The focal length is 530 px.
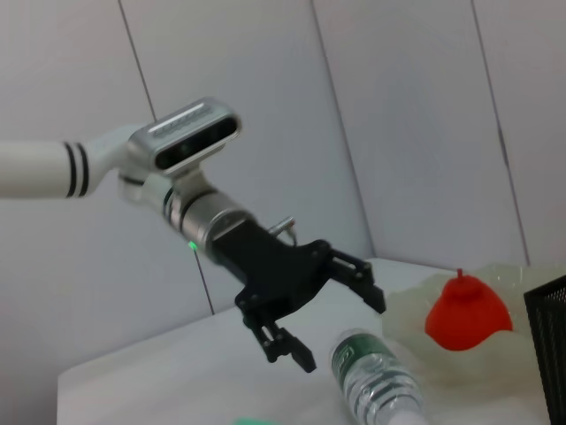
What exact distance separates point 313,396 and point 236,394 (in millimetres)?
98

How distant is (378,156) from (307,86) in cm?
19.6

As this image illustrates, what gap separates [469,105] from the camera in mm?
714

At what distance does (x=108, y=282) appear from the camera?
0.888 metres

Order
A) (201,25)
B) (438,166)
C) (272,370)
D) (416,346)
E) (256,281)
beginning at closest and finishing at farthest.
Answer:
(256,281)
(416,346)
(272,370)
(438,166)
(201,25)

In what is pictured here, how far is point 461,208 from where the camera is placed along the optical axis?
78.8 cm

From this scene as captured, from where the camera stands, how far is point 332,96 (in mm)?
1038

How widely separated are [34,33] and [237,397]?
2.074 feet

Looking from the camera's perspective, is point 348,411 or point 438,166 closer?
point 348,411

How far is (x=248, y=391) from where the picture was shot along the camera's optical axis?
1.970 ft

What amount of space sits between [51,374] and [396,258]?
24.35 inches

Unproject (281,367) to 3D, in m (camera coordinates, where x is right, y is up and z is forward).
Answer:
(-0.009, -0.184, 0.643)

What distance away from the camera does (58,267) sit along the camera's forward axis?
0.858m

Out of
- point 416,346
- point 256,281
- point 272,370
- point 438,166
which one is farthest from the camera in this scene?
point 438,166

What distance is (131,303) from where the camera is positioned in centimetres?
90.3

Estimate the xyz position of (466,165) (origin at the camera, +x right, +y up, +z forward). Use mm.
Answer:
(247, 68, 750)

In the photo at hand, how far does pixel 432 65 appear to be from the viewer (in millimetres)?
756

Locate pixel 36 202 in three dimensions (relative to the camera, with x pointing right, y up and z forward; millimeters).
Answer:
(-393, 18, 843)

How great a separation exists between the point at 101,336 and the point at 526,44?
29.45 inches

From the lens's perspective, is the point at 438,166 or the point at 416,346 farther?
the point at 438,166

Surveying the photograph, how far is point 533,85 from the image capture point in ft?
2.009

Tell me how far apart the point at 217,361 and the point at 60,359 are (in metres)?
0.305

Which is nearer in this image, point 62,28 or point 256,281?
point 256,281
